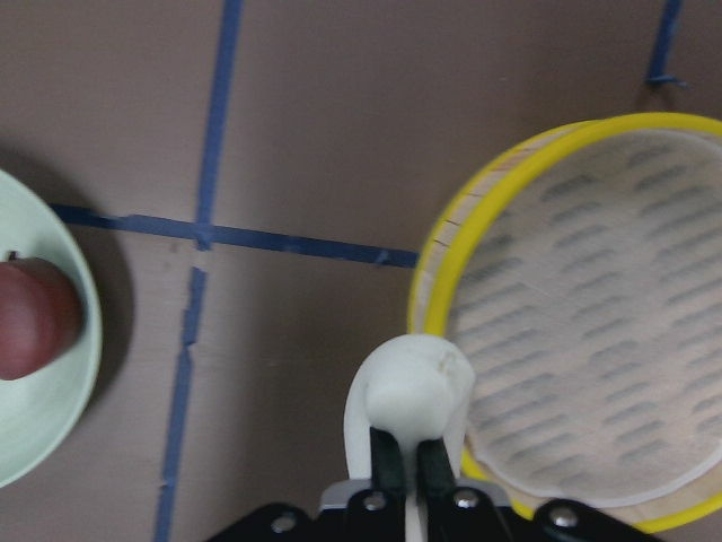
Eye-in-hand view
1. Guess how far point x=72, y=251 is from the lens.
around 27.1 cm
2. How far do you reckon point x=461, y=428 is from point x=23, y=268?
around 23.4 cm
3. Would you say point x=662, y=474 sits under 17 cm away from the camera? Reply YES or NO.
NO
